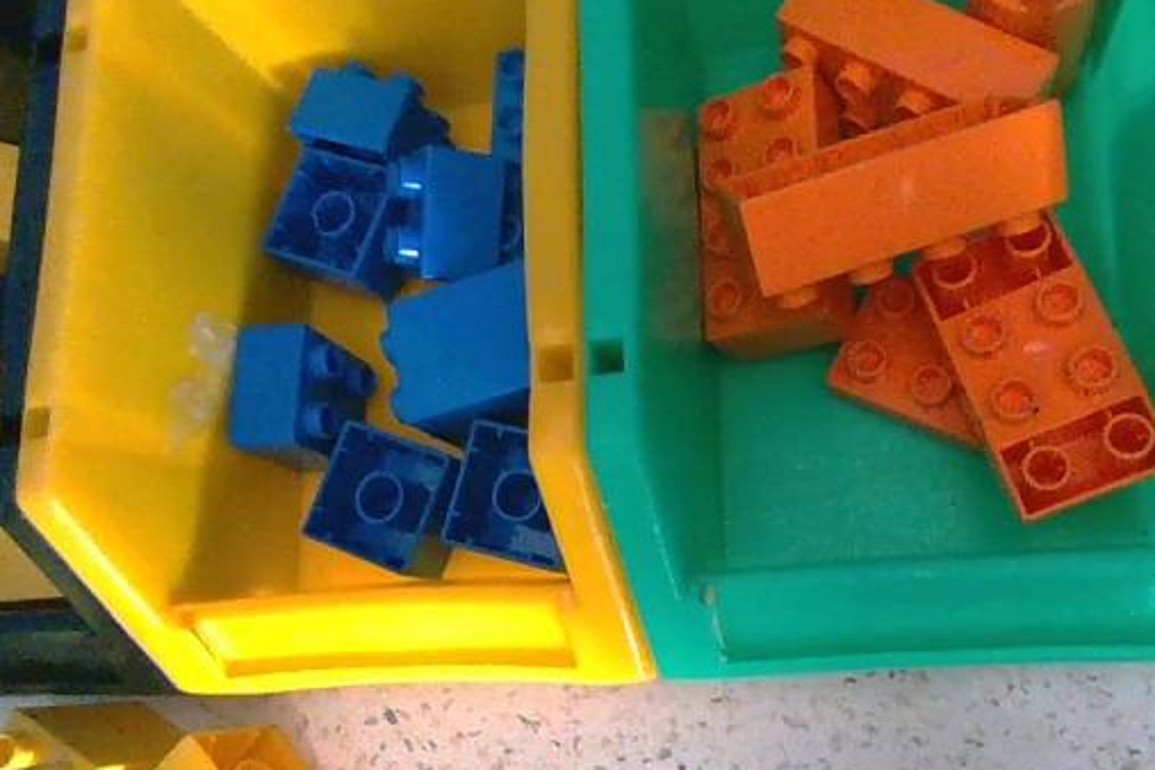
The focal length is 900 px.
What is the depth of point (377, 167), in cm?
23.4
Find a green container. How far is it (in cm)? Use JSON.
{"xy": [800, 534], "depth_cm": 21.9}
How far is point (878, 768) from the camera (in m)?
0.211
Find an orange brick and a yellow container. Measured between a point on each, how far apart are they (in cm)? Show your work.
Orange brick: at (1065, 413), depth ≈ 17.9 cm
Yellow container: at (187, 55), depth ≈ 21.5 cm
Gap across the image ≈ 21.8 cm
Depth gap = 21.5 - 17.9 = 3.6 cm
Distance = √(gap across the image² + depth gap²) = √(21.8² + 3.6²) = 22.1 cm
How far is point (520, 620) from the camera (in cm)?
18.9
